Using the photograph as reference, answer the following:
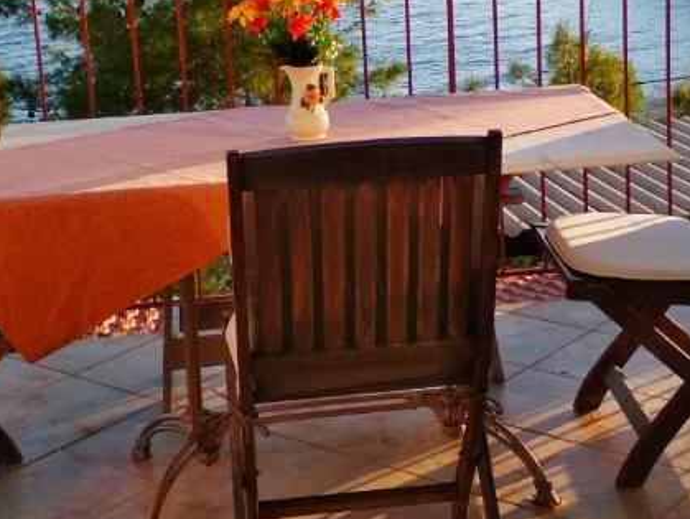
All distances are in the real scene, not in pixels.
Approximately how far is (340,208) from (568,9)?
30.3 meters

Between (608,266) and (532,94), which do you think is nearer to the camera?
(608,266)

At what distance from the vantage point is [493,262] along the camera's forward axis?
271cm

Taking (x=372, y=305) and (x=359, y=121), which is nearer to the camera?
(x=372, y=305)

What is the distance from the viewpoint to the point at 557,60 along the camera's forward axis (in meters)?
20.9

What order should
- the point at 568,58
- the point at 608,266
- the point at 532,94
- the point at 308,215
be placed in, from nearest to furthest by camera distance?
the point at 308,215
the point at 608,266
the point at 532,94
the point at 568,58

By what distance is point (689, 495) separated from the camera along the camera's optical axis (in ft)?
10.7

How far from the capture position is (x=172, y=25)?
46.4 ft

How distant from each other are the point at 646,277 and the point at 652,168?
9.84m

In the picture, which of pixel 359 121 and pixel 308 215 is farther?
pixel 359 121

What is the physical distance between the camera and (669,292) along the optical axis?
3229mm

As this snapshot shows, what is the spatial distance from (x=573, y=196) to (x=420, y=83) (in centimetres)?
1615

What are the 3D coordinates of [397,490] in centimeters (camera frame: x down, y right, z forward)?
(46, 11, 295)

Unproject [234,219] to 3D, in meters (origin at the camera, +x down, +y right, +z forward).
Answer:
(-0.07, -0.20, 2.57)

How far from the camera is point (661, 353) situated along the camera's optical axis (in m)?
3.26

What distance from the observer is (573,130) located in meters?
3.43

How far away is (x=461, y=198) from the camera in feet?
8.80

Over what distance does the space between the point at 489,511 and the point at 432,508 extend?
454 millimetres

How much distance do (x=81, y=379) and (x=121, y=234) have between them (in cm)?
112

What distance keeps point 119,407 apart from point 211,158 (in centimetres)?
92

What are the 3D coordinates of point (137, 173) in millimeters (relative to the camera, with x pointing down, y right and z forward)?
(-194, -466, 3223)

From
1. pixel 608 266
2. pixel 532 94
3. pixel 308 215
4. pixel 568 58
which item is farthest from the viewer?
pixel 568 58

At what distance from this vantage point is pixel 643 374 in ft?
13.0
